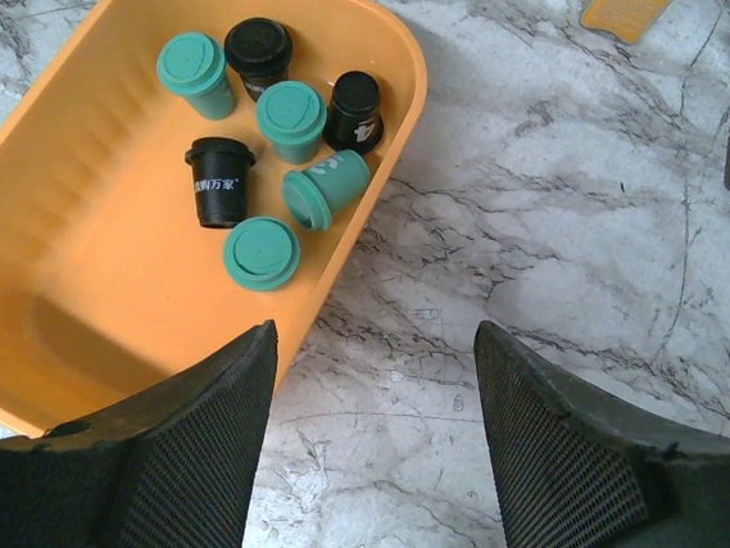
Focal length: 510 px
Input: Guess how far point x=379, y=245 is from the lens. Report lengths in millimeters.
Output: 288 millimeters
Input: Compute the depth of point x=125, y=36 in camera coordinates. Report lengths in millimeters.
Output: 261 millimeters
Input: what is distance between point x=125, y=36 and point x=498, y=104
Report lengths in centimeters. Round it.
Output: 21 centimeters
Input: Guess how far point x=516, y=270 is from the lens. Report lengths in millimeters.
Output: 286 millimeters
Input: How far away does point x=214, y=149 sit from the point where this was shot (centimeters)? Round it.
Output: 26 centimeters
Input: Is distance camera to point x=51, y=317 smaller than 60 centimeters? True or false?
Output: True
